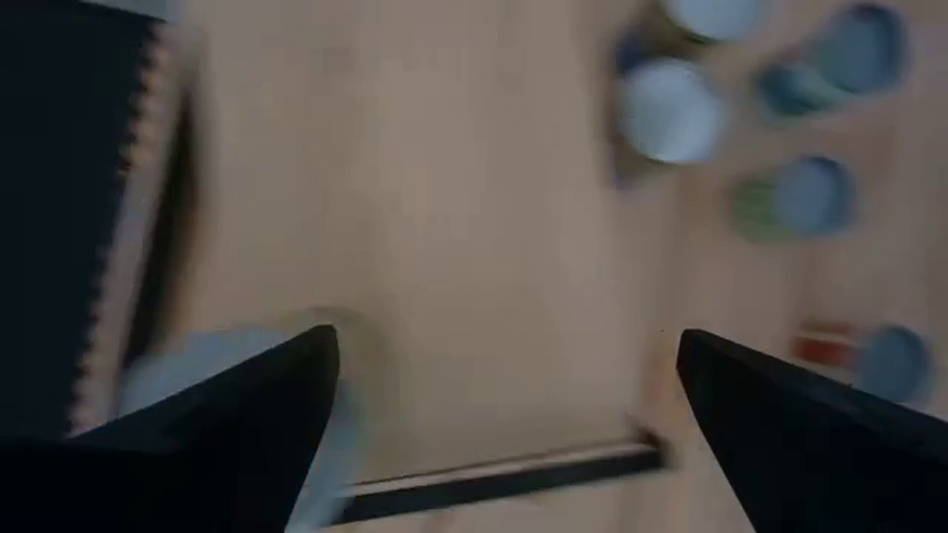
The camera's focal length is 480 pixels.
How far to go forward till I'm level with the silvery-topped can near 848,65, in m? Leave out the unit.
0.271
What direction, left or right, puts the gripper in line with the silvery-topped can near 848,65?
right
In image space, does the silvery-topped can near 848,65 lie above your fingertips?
yes
